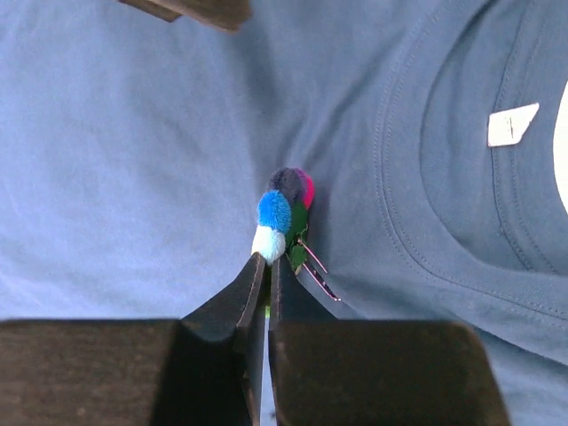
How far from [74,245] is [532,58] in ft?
1.051

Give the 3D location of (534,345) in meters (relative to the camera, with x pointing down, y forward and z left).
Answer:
(0.061, 0.163, -0.118)

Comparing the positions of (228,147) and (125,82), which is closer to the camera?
(228,147)

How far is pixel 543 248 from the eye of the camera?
15.5 cm

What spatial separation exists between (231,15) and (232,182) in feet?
0.345

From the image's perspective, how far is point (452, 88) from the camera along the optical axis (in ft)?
0.521

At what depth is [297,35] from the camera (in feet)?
0.596

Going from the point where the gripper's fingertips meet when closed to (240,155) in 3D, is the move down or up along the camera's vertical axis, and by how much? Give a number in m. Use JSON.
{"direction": "up", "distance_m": 0.055}

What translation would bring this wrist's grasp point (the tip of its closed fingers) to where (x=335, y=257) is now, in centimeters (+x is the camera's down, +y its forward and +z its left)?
(0.4, 4.4, -3.4)

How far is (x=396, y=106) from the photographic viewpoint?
0.169m

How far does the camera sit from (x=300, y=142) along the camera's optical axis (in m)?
0.191

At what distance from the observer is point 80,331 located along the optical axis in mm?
33

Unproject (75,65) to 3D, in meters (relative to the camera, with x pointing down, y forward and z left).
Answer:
(-0.109, 0.245, 0.151)

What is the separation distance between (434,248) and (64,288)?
0.295 meters

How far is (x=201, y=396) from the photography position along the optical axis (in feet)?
0.164

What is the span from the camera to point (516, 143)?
0.154m

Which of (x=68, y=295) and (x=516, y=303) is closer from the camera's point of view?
(x=516, y=303)

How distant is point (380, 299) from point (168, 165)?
0.156m

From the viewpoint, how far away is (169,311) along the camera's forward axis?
250mm

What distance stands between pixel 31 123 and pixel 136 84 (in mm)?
114

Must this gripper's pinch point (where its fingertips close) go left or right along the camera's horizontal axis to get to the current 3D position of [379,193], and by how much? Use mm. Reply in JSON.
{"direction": "right", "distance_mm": 54}

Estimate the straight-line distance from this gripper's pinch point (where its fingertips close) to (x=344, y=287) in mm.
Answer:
63

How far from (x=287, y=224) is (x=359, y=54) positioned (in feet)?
0.317

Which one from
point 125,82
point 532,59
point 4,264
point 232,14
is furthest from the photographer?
point 4,264

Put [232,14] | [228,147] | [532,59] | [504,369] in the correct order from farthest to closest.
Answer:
[228,147], [504,369], [532,59], [232,14]

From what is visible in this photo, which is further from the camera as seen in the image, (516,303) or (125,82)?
(125,82)

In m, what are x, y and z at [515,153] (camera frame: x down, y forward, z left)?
(-0.028, 0.154, -0.102)
